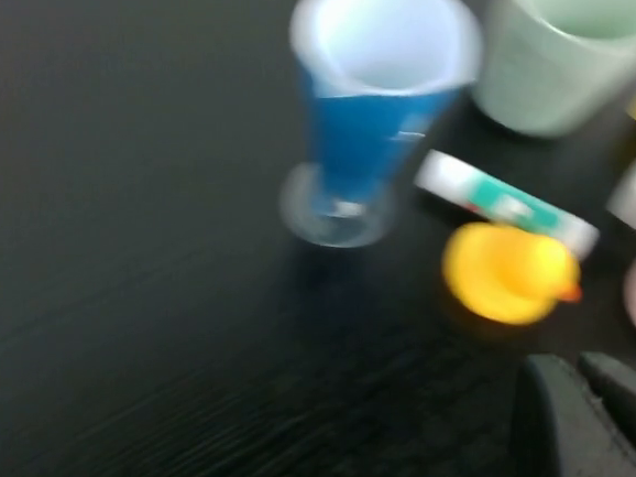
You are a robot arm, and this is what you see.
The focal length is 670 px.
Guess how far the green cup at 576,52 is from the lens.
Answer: 28.2 cm
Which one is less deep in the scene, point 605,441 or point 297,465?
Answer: point 605,441
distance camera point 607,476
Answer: 7.8 cm
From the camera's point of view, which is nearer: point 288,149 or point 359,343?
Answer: point 359,343
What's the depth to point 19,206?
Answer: 33.0 cm
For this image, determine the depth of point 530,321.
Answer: 31.7 cm
